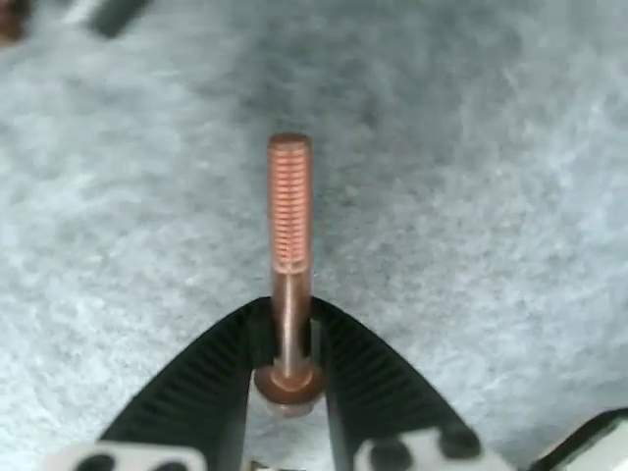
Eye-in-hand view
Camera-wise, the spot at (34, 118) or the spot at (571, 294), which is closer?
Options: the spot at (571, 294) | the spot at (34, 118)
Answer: the spot at (34, 118)
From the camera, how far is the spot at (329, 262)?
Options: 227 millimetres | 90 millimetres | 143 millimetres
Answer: 143 millimetres
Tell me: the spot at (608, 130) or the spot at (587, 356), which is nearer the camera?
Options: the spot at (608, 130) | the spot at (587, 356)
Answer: the spot at (608, 130)
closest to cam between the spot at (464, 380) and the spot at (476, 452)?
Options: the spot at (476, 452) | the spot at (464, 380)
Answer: the spot at (476, 452)
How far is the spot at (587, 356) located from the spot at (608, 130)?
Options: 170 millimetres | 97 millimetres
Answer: 97 millimetres
